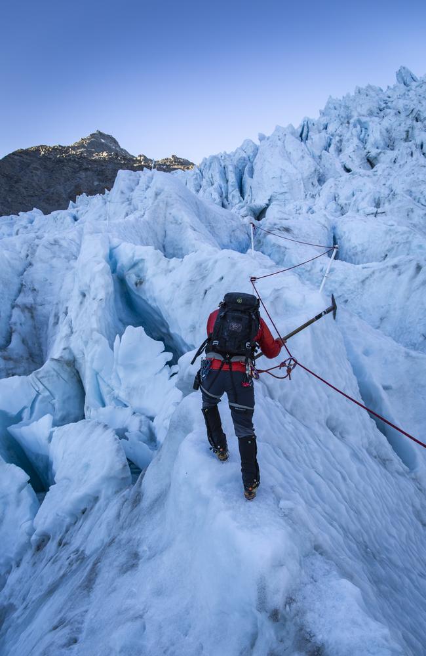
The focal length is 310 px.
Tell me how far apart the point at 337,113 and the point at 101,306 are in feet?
101

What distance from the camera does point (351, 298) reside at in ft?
33.1

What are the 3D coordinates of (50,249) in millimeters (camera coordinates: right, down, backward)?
(-5170, -2496, -10031)

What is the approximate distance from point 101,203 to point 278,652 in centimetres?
2035

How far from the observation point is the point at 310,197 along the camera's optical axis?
21.3 metres

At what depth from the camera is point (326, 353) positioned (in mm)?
4855

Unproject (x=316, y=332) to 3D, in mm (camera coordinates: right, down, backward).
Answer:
(1567, 75, -4777)

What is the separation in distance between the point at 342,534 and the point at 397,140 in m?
29.2

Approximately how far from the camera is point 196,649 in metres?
1.51

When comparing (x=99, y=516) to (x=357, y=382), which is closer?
(x=99, y=516)

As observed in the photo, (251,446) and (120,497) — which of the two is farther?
(120,497)

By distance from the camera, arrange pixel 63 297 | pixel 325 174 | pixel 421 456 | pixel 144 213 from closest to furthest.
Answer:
pixel 421 456
pixel 63 297
pixel 144 213
pixel 325 174

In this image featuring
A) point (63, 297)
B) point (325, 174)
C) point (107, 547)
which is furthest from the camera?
point (325, 174)

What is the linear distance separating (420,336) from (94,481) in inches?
352

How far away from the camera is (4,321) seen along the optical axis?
849cm

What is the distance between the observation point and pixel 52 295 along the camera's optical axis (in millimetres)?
9344

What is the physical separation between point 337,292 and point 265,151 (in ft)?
62.3

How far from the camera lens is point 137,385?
5.61 metres

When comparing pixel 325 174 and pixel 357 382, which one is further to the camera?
pixel 325 174

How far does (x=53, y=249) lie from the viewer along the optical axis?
33.1 feet

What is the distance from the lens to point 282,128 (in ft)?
81.9

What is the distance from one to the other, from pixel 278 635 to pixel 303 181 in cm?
2459

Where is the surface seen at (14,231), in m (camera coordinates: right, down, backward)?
(-11.25, -5.45, -17.86)
